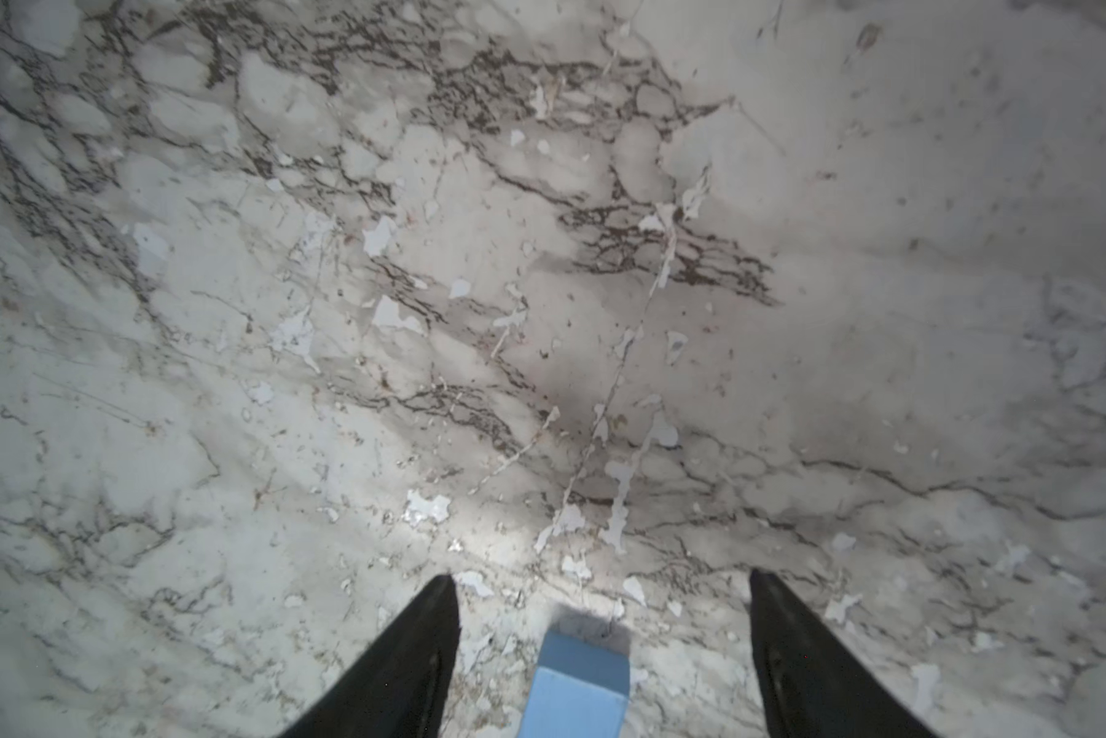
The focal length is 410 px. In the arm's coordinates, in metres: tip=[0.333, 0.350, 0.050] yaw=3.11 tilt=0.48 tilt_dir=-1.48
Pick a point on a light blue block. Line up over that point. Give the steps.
Light blue block: pixel (579, 693)
Spot straight below the gripper: (602, 537)
Gap right in the picture ~ -0.006 m
Gap up in the picture ~ -0.038 m
Picture right, in the arm's axes = (cos(yaw), sin(yaw)) = (cos(3.11), sin(3.11)) = (-1.000, 0.032)
Picture up, in the arm's axes = (-sin(yaw), cos(yaw)) = (-0.032, -1.000)
Move = gap right * picture right + gap up * picture up = -0.006 * (-1.000, 0.032) + (-0.038) * (-0.032, -1.000) = (0.007, 0.038) m
New position = tip + move = (0.333, 0.350) + (0.007, 0.038) = (0.340, 0.388) m
Distance to move = sqrt(0.007**2 + 0.038**2) = 0.039 m
Lined up before moving (within 0.02 m)? 0.039 >= 0.02, so no
